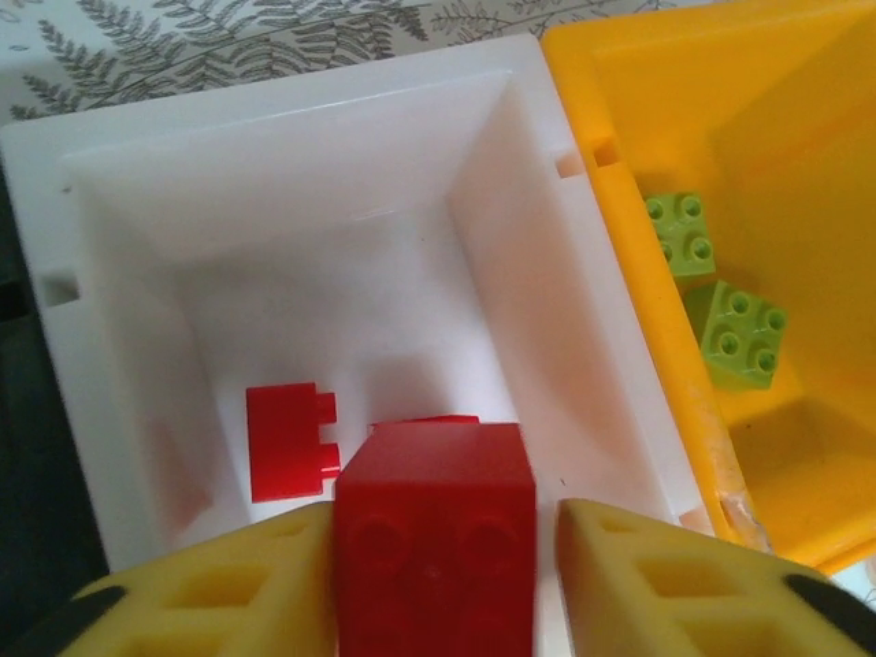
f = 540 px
- the gripped red brick at pixel (435, 541) lateral offset: left by 0.3 centimeters
